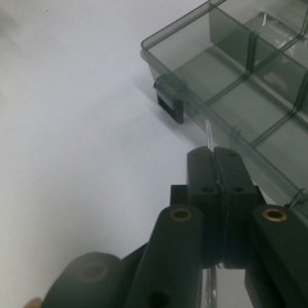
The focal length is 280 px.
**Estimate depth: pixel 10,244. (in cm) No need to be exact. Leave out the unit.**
20

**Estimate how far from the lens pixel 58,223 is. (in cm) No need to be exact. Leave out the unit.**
20

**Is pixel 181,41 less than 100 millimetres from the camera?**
No

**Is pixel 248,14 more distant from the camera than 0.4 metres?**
No

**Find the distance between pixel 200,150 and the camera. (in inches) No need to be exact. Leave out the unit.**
4

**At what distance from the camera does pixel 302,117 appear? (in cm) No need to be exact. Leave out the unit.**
19

